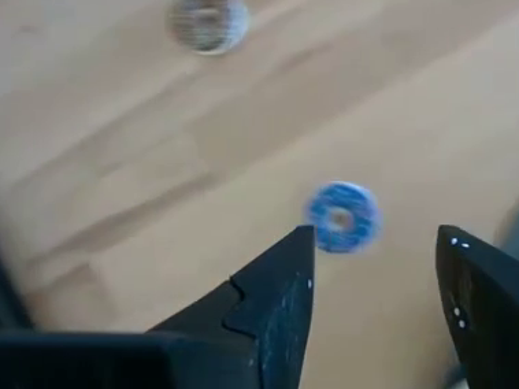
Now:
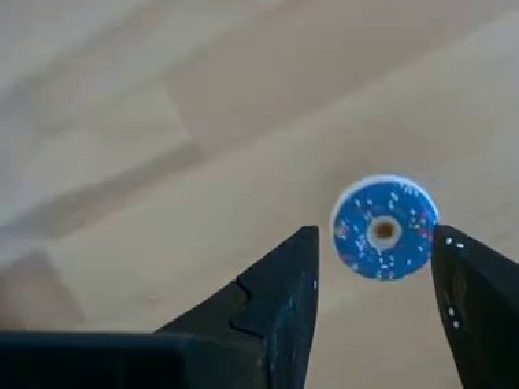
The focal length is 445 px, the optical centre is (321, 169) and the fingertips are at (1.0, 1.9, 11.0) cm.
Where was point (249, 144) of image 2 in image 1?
[245, 170]
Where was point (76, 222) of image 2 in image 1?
[116, 237]
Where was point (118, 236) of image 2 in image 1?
[148, 245]
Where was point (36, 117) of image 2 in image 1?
[91, 163]
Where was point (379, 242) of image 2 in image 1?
[340, 222]
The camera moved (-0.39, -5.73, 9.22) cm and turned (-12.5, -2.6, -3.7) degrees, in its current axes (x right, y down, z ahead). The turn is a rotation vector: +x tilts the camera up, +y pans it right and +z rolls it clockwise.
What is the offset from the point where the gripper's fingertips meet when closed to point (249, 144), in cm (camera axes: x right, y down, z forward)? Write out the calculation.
In image 1: (245, 170)
Lens distortion: small
Without the rotation = (245, 170) rotated by (12.5, 2.6, 3.7) degrees = (267, 67)
Disparity in y = 67 - 144 = -77 px
Pixels from centre = 67 - 169 = -102 px
Depth = (focal length · move down - pixels from centre · move ahead) / disparity = (445 · (-5.73) - (-102) · 9.22) / (-77) = (-2549.85 - (-940.44)) / (-77) = -1609.41 / (-77) = 20.9 cm
Right of the camera = (x - centre x) · depth / focal length = (249 - 321) · 20.9 / 445 = -3.4 cm
Down from the camera = (y - centre y) · depth / focal length = (144 - 169) · 20.9 / 445 = -1.2 cm
Offset = (right, down, depth) - fingertips = (-3.4, -1.2, 20.9) - (1.0, 1.9, 11.0) = (-4.4, -3.1, 9.9) cm
Would closing now pinch that exact spot? no
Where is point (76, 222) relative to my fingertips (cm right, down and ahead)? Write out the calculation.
In image 1: (116, 237)
Lens distortion: small
Without the rotation = (116, 237) rotated by (12.5, 2.6, 3.7) degrees = (140, 127)
Disparity in y = 127 - 222 = -95 px
Pixels from centre = 127 - 169 = -42 px
Depth = (focal length · move down - pixels from centre · move ahead) / disparity = (445 · (-5.73) - (-42) · 9.22) / (-95) = (-2549.85 - (-387.24)) / (-95) = -2162.61 / (-95) = 22.8 cm
Right of the camera ≈ -12.8 cm
Down from the camera ≈ 2.8 cm
Offset = (right, down, depth) - fingertips = (-12.8, 2.8, 22.8) - (1.0, 1.9, 11.0) = (-13.8, 0.9, 11.8) cm
Would closing now pinch that exact spot? no
